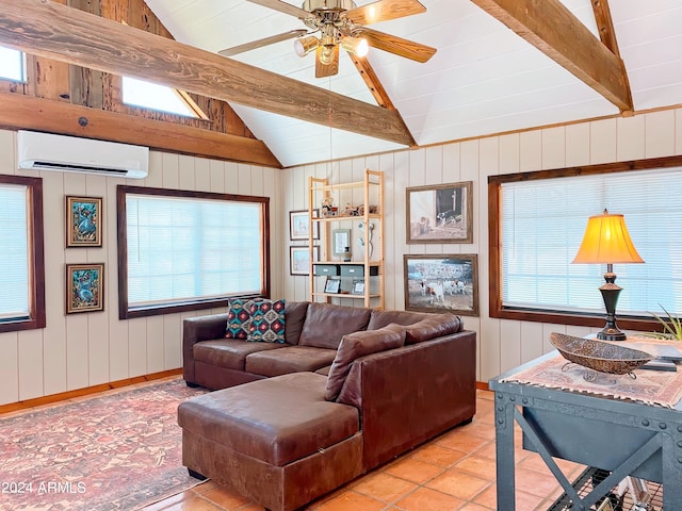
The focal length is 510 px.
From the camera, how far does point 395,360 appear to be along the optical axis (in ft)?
10.3

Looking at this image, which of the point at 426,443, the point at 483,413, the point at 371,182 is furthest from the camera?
the point at 371,182

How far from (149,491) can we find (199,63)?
9.04ft

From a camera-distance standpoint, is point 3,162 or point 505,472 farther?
point 3,162

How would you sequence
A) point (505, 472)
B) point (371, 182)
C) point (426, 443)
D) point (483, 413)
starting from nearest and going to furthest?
point (505, 472)
point (426, 443)
point (483, 413)
point (371, 182)

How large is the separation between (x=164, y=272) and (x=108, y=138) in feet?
4.88

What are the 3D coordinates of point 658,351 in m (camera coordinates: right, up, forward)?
(1.54, -0.47, 2.46)

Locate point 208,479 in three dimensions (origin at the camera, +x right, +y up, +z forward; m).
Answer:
(-0.79, -1.33, 3.00)

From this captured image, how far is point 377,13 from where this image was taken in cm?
259

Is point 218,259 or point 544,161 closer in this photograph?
point 544,161

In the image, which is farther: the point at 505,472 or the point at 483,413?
the point at 483,413

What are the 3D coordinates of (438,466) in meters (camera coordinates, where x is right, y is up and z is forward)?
(0.61, -1.33, 3.19)

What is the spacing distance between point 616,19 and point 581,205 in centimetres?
150

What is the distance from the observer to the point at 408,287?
5.41 meters

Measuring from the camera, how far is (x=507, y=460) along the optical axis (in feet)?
6.63

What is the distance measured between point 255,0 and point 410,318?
9.00 ft

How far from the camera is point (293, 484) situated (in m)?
2.52

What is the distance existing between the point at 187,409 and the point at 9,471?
1.25 meters

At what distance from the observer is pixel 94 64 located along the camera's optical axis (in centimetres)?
300

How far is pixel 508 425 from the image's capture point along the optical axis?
2004 mm

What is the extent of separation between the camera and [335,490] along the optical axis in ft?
9.41

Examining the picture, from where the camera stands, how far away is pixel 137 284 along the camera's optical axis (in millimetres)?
5285

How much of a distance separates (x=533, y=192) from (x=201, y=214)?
359 cm
